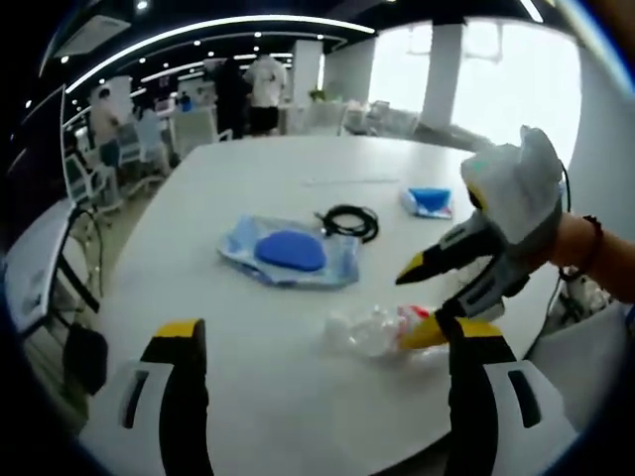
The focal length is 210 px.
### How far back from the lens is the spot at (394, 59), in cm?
~276.4 cm

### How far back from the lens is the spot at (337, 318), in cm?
~24.8 cm

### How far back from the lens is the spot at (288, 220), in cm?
~37.2 cm

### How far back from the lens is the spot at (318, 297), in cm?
~27.3 cm

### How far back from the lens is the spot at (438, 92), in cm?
~219.5 cm

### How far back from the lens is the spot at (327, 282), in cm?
~28.2 cm

